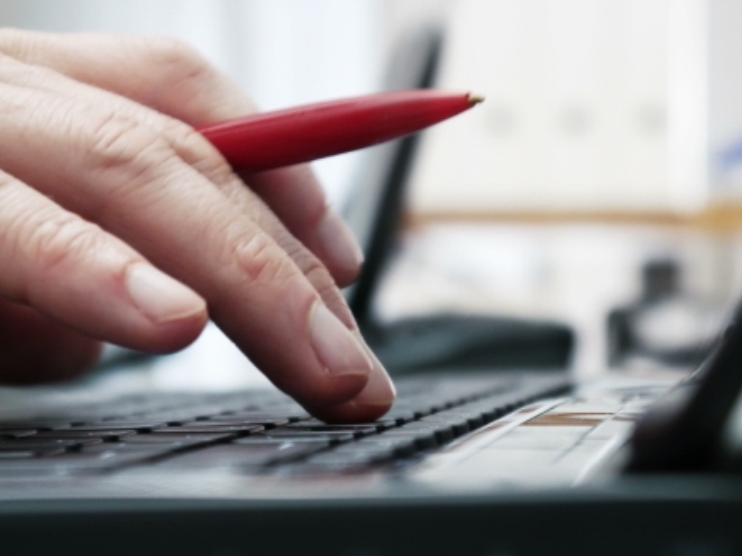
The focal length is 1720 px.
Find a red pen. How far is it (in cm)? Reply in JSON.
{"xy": [331, 128], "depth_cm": 34.9}
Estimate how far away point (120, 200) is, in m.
0.341
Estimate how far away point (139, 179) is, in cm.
34.1
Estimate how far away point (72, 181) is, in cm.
34.3
